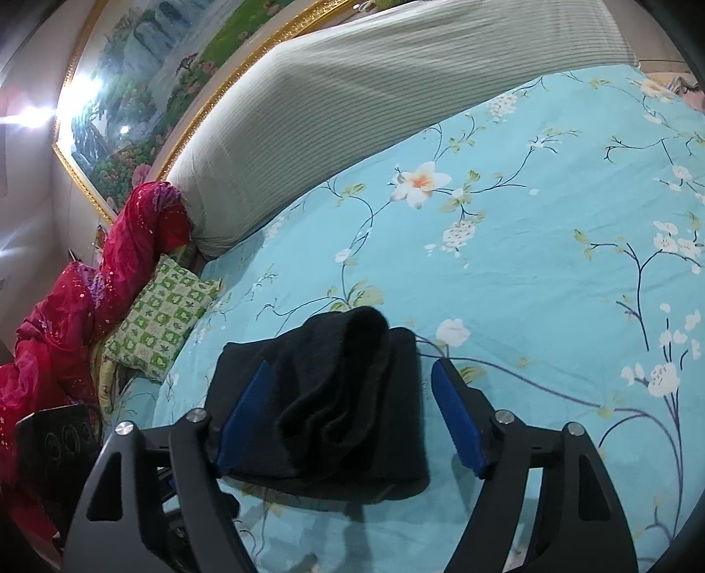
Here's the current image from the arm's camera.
* **depth of the spot at pixel (x=227, y=98):** 50.9 centimeters
* **more distant of the spot at pixel (x=519, y=452) / the spot at pixel (x=496, y=217):** the spot at pixel (x=496, y=217)
* **the spot at pixel (x=475, y=307) distance from viewpoint:** 21.4 centimeters
* **the spot at pixel (x=316, y=126) or the spot at pixel (x=188, y=156) in front:** the spot at pixel (x=316, y=126)
* **the spot at pixel (x=316, y=126) / the spot at pixel (x=227, y=98) distance:** 27.8 centimeters
* **depth of the spot at pixel (x=338, y=347):** 15.9 centimeters
